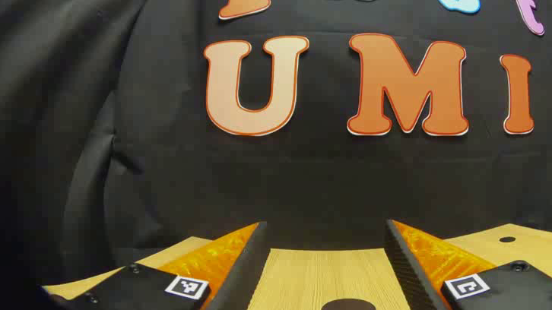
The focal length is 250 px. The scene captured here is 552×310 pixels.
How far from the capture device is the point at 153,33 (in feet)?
2.146

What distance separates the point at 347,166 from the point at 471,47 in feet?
1.799

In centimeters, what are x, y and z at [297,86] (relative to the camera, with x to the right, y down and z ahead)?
(5.2, -19.4, 58.8)

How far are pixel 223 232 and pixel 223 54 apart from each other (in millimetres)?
582

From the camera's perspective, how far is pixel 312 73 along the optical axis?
0.575 m

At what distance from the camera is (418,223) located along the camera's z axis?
59.0 centimetres

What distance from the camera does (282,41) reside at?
57.3 centimetres

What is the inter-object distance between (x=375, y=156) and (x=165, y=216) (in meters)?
0.687

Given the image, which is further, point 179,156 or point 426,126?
point 179,156

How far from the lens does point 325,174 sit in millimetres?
616

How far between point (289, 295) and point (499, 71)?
88.3 cm

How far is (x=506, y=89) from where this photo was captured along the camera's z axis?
1.497 feet

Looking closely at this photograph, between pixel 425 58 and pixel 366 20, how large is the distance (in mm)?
203

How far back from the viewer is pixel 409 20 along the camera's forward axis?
1.632ft

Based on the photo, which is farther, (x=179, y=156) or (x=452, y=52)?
(x=179, y=156)

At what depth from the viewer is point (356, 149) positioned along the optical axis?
59.2 centimetres

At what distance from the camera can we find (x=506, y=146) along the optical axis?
0.466 metres

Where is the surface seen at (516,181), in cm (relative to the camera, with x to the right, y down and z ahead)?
(69.7, 13.3, 45.6)

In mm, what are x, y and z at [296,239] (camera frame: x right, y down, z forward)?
(49, 280, 667)

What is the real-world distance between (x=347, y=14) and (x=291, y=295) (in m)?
0.787
